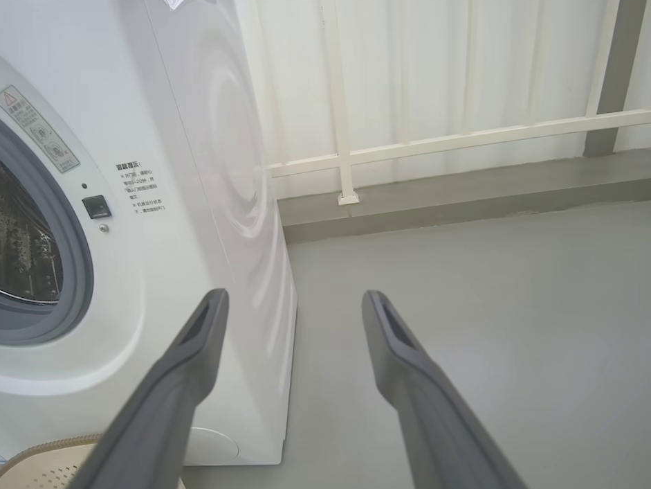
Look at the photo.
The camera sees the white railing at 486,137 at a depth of one hundred twenty-one centimetres.
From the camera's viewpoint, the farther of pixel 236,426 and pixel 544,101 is pixel 544,101.
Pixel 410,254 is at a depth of one hundred four centimetres.
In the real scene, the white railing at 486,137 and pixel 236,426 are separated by one hundred seventeen centimetres, point to point.
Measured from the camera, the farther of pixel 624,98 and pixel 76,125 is pixel 624,98.
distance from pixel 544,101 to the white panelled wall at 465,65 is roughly twenty-nine centimetres
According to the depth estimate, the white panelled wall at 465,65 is one hundred twelve centimetres from the camera.
